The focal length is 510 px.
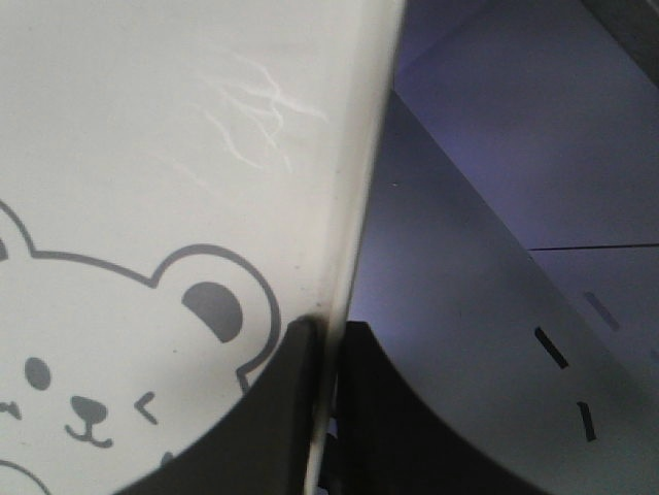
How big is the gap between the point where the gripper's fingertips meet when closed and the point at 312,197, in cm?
4.3

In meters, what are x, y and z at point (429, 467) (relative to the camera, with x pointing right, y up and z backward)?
(0.012, -0.029, -0.064)

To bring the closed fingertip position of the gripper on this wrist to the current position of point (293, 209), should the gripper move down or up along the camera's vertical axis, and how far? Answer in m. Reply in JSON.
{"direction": "up", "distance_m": 0.036}

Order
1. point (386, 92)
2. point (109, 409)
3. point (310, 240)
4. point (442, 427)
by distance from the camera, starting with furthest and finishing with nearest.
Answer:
point (109, 409) > point (310, 240) > point (386, 92) > point (442, 427)

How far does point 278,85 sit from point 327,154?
0.019 m

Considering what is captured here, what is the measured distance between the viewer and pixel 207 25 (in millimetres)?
119

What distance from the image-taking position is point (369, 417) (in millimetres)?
77

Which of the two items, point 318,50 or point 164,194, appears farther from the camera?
point 164,194

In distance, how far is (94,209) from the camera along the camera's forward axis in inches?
6.16

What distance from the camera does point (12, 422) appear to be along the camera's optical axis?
181 mm

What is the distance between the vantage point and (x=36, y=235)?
0.163m

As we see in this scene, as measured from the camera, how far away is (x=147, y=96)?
14.5cm

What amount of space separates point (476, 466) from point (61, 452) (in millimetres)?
166

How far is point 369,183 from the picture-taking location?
0.392 ft

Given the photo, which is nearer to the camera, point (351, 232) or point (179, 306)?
point (351, 232)

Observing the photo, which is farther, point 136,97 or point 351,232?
point 136,97

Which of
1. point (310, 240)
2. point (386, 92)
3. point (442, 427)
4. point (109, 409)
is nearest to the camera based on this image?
point (442, 427)

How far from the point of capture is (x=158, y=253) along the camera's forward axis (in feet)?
0.502

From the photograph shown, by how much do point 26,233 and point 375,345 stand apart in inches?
4.90

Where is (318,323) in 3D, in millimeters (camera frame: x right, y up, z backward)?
(-3, -23, -127)

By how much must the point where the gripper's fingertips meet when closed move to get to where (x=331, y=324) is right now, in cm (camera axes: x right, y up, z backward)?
(0.0, 0.8, -0.1)

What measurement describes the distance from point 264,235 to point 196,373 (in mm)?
50

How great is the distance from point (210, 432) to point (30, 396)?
138 mm

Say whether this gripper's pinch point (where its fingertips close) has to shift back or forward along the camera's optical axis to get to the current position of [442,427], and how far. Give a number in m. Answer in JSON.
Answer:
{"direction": "back", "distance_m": 0.045}

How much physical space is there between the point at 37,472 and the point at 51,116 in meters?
0.125

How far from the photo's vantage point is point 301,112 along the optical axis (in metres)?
0.118

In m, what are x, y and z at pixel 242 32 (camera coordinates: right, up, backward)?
(-0.020, 0.046, -0.117)
